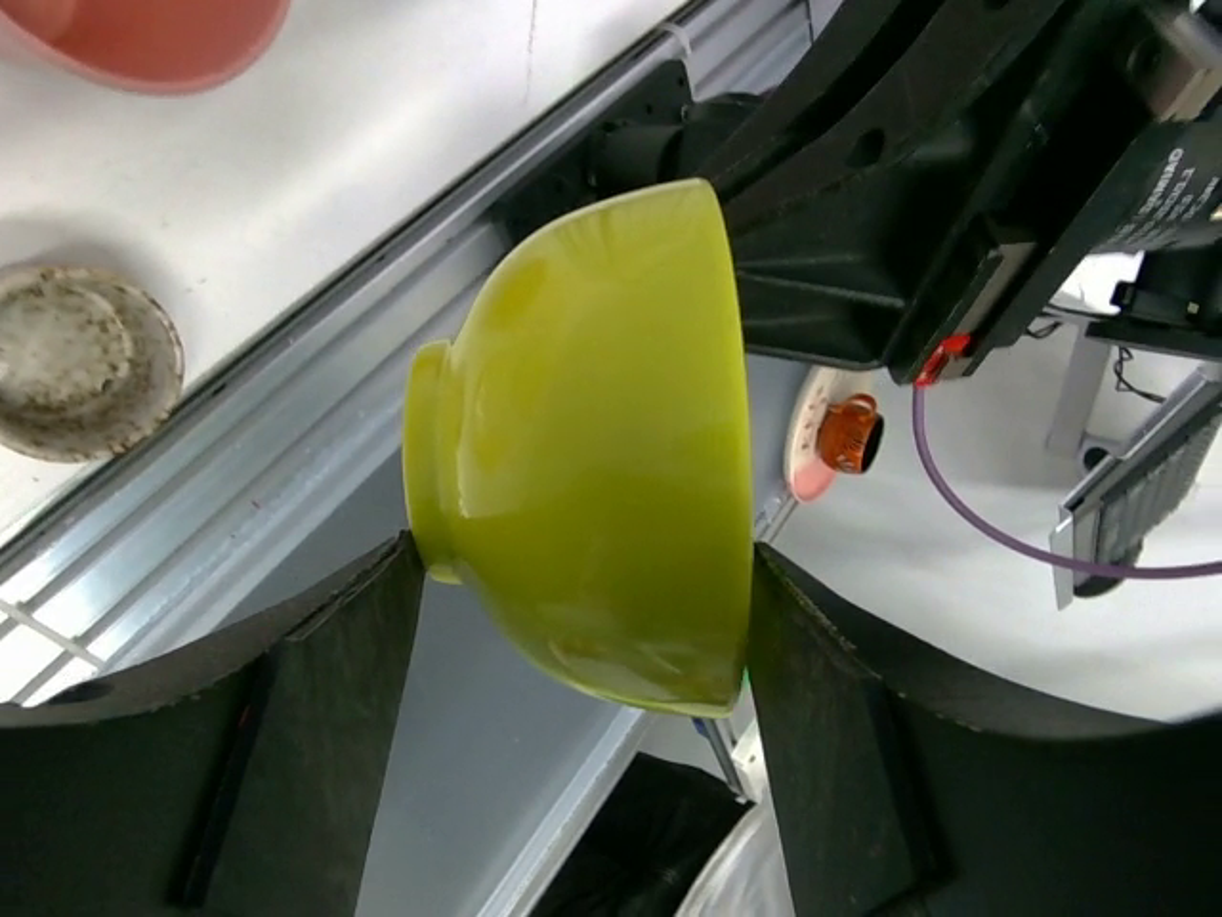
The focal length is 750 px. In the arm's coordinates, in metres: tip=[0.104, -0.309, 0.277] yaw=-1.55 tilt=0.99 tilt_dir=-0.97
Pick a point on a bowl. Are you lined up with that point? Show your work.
Bowl: pixel (579, 434)
Going straight down, the gripper lands at: (90, 343)
Error right in the picture ~ -0.017 m, ignoring height (the point only appears right of the landing spot because of the viewpoint)
Error up in the picture ~ 0.034 m, ignoring height (the point only appears below the landing spot because of the viewpoint)
Picture right, in the arm's axes = (cos(yaw), sin(yaw)) = (cos(-1.55), sin(-1.55)) = (0.021, -1.000)
Picture up, in the arm's axes = (-sin(yaw), cos(yaw)) = (1.000, 0.021)
Move = error right * picture right + error up * picture up = -0.017 * (0.021, -1.000) + 0.034 * (1.000, 0.021) = (0.034, 0.018) m
Target = tip + move = (0.104, -0.309) + (0.034, 0.018) = (0.138, -0.291) m
Length of the move = sqrt(0.034**2 + 0.018**2) = 0.038 m
Lined up (within 0.02 m)? 0.038 >= 0.02, so no
